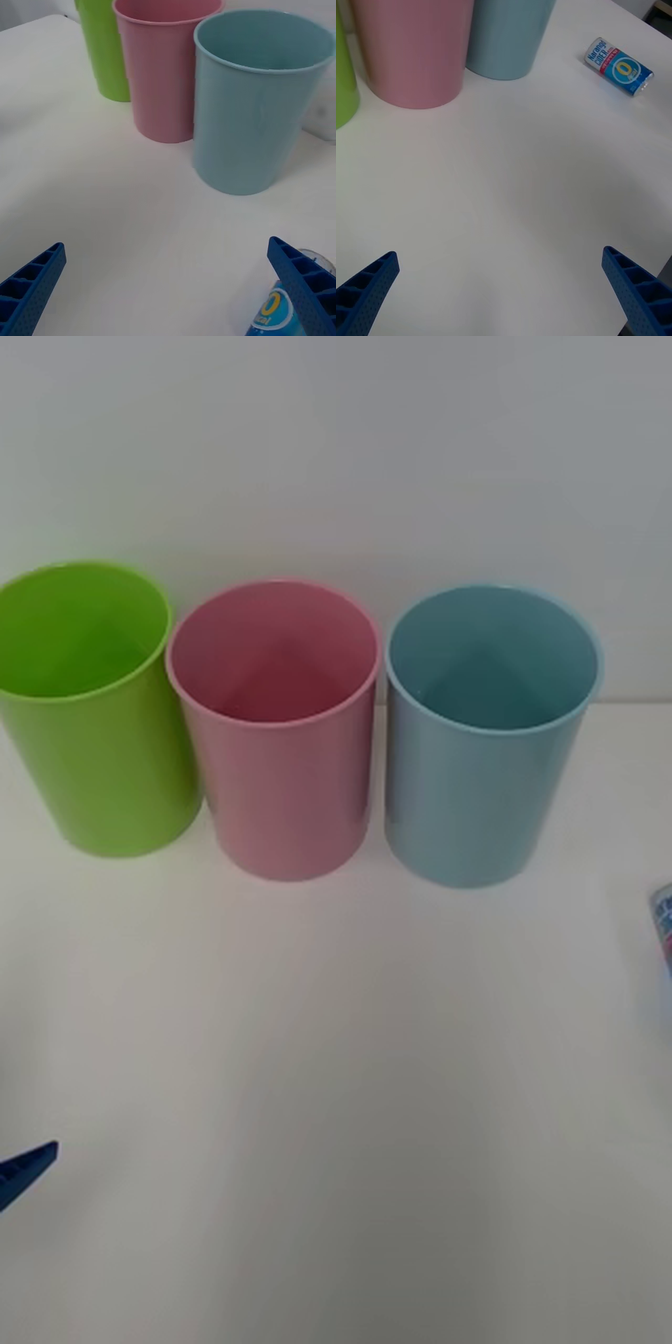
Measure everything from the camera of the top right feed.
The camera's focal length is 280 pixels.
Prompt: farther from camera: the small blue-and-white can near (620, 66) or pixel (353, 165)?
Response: the small blue-and-white can near (620, 66)

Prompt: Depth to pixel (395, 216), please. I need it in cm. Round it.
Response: about 30 centimetres

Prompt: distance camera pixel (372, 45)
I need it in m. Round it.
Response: about 0.31 metres

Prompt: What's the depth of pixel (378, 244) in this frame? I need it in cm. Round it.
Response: about 27 centimetres

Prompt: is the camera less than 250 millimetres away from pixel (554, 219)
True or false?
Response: false

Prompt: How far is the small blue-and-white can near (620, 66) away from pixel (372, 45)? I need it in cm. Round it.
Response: about 43 centimetres

